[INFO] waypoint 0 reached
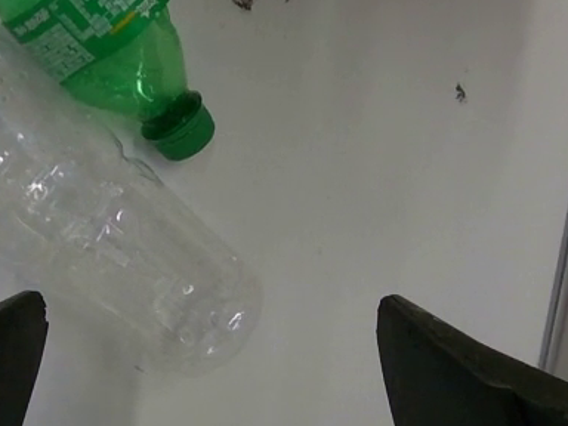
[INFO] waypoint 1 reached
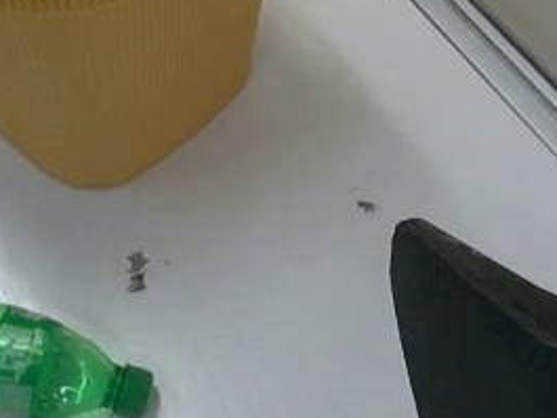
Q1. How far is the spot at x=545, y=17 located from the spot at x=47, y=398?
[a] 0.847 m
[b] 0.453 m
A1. b

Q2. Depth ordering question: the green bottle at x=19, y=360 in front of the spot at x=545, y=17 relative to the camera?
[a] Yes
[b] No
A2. a

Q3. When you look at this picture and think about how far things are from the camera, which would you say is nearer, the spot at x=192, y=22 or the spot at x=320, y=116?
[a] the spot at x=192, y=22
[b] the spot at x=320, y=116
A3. a

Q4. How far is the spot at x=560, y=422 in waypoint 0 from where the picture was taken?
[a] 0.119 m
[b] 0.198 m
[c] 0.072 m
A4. c

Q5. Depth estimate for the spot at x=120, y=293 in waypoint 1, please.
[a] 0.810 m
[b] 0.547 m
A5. b

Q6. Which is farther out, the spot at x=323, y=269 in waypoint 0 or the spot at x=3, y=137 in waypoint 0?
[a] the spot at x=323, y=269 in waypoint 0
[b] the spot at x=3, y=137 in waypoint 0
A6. a

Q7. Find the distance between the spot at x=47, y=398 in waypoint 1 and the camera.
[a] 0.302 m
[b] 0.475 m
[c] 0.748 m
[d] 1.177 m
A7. b

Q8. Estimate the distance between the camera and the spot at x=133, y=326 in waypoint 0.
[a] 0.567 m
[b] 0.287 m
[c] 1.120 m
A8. b

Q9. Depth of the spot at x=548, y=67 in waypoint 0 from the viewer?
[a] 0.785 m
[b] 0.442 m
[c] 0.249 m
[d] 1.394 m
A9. b

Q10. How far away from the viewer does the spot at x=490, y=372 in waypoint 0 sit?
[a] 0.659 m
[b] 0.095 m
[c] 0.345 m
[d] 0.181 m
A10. b

